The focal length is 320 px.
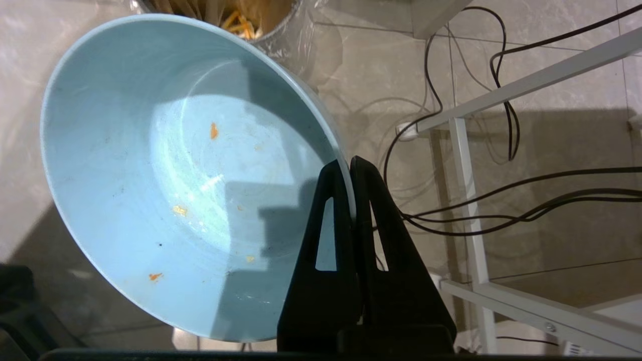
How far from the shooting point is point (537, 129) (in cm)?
86.7

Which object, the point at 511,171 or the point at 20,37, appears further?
the point at 511,171

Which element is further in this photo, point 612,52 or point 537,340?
point 537,340

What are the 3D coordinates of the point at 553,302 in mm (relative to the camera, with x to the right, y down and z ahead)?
(338, 175, 467)

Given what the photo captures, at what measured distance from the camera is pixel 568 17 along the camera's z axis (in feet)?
3.009

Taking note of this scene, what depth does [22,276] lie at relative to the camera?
20.06 inches

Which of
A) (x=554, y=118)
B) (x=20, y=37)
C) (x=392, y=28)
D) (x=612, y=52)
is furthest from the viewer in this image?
(x=554, y=118)

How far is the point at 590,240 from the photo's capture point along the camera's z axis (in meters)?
0.898

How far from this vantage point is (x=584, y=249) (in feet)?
2.914

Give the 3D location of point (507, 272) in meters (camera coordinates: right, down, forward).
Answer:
(0.471, 0.227, 0.815)

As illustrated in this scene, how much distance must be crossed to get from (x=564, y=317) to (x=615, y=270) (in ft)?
2.256

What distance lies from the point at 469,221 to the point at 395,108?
11.71 inches

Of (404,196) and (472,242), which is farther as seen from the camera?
(404,196)

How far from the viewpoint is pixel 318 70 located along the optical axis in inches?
27.50

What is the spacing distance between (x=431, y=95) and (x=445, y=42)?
0.144 m

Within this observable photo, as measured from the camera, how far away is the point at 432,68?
0.778 metres

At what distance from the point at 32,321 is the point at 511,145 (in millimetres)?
970

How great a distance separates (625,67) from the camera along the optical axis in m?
0.980

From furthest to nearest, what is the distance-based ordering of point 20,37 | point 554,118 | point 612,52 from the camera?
1. point 554,118
2. point 20,37
3. point 612,52

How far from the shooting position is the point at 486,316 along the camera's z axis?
0.584m

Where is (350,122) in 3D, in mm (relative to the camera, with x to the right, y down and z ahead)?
(63, -132, 711)

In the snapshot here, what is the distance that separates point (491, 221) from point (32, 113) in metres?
0.997

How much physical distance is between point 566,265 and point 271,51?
94.1cm
